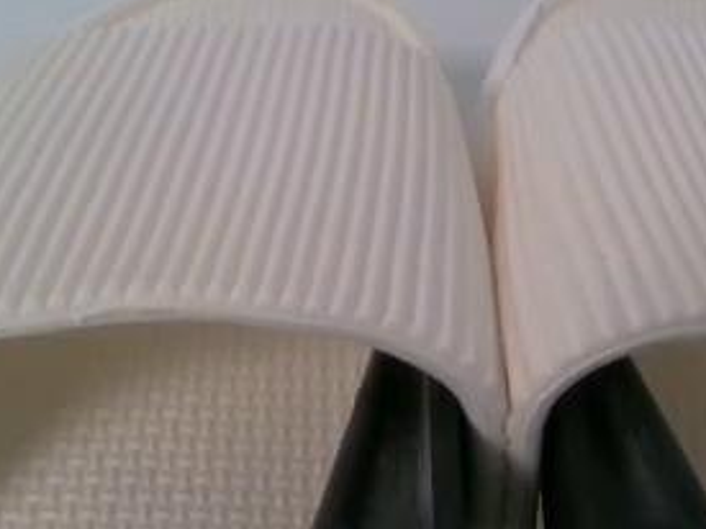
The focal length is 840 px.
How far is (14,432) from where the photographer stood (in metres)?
0.170

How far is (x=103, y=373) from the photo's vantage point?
7.31 inches

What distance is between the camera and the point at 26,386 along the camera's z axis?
0.176 meters

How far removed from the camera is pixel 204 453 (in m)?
0.168

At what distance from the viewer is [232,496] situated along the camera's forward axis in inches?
6.26
